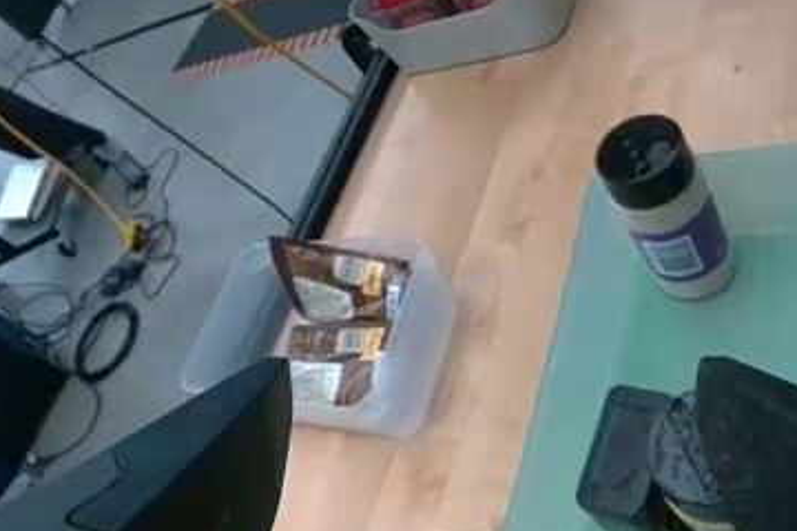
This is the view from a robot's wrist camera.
Would the right arm have the shorter reach to the dark lid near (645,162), if arms stood at the photo's left and right edges? Yes.
Suppose a camera move to centre the dark lid is too large. Which side of centre will the dark lid end up on, left or right? Left.
